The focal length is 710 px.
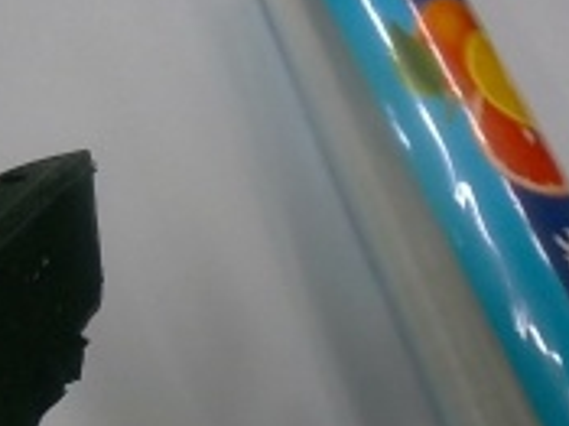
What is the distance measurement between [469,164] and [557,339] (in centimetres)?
4.6

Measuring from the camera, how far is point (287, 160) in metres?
0.23

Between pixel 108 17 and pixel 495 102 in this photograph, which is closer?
pixel 495 102

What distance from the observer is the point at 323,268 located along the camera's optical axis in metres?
0.22

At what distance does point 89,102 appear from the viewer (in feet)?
0.74

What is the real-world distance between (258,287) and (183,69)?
0.08m

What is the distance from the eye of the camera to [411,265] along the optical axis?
0.18 meters

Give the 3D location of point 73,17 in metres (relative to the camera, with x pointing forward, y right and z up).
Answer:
(0.236, -0.070, 0.065)

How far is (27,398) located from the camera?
7.7cm

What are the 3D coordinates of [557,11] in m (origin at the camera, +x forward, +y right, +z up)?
(0.281, 0.114, 0.084)

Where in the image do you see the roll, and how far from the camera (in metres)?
(453, 206), 0.171 metres

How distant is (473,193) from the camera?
0.559 feet

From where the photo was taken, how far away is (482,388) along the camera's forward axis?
0.16 meters

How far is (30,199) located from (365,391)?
144 mm

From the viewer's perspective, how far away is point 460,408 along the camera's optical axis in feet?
0.56

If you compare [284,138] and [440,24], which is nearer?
[440,24]

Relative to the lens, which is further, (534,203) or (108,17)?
(108,17)

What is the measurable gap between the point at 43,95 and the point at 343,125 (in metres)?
0.10
